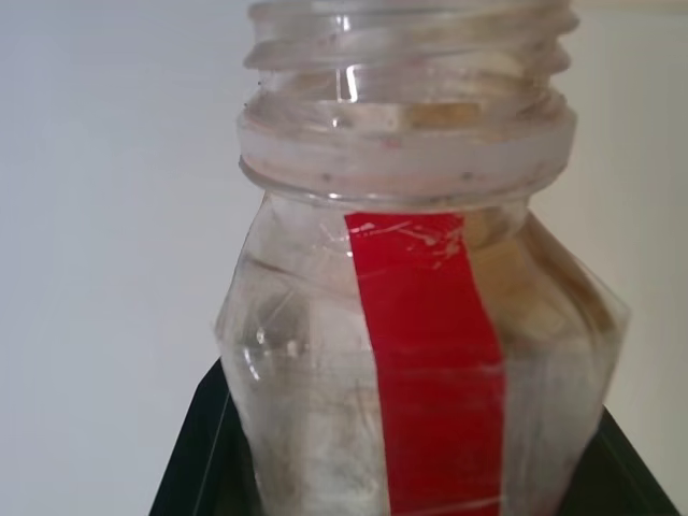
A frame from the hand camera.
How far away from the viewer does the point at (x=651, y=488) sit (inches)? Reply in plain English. The depth of the point at (x=651, y=488) is 2.5 inches.
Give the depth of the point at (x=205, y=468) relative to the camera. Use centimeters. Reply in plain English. The point at (x=205, y=468) sits 6.0 centimeters from the camera.
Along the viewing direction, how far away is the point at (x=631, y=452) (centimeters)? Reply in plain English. The range from the camera to the point at (x=631, y=452) is 6.8 centimeters.
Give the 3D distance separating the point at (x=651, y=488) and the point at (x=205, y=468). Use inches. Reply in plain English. Measured in 3D, the distance from the point at (x=651, y=488) to the point at (x=205, y=468) is 2.6 inches.
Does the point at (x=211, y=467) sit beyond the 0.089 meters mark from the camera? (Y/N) N.
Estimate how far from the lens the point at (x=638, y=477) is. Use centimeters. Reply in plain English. The range from the camera to the point at (x=638, y=477) is 6.3 centimeters.
